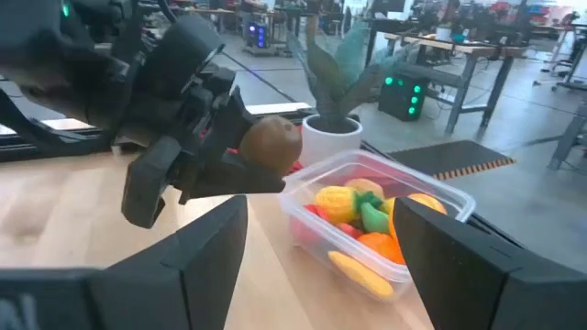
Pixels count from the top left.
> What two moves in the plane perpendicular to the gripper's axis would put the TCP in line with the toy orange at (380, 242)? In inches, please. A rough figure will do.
3 in to the right, 5 in down.
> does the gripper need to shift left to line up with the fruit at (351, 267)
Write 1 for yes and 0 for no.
0
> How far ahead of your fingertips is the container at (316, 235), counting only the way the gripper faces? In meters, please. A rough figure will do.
~0.16 m.
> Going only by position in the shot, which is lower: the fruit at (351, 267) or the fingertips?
The fruit at (351, 267).
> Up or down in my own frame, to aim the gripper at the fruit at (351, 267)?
Down.
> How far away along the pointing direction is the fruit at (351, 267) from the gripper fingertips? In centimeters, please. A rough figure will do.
~13 cm.
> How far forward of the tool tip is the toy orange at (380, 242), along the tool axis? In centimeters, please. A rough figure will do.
~16 cm.
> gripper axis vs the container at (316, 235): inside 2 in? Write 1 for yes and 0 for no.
0
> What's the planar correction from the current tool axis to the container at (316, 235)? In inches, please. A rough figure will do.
1 in to the right, 5 in down.
